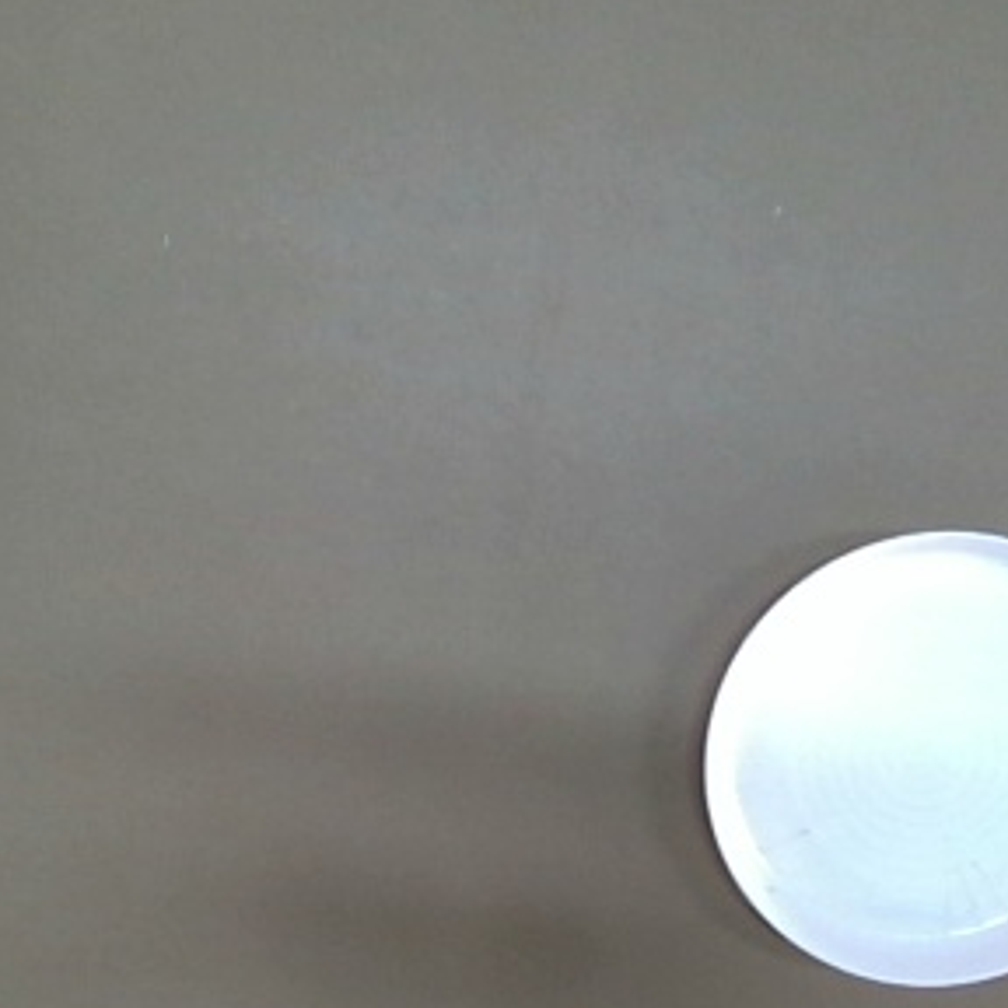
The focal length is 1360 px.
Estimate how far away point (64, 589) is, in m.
0.559
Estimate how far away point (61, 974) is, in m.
0.585
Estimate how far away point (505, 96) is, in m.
0.521
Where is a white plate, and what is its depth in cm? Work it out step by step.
Position in the image: (939, 750)
Endpoints: (939, 533), (939, 985)
Size in pixels = 985 - 533 = 452 px
Actual size ≈ 18.5 cm
Distance from the camera = focal length * actual size / size in pixels = 1360 * 18.5 / 452 = 55.7 cm
